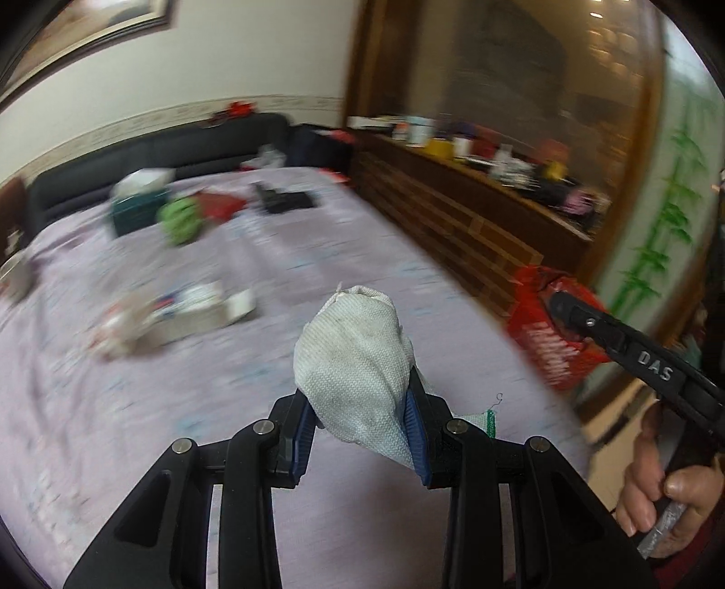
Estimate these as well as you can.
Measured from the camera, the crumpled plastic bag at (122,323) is 7.2 inches away.
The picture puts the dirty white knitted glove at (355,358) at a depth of 3.7 inches.
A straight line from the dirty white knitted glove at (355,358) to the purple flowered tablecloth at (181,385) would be 7.9 inches long.
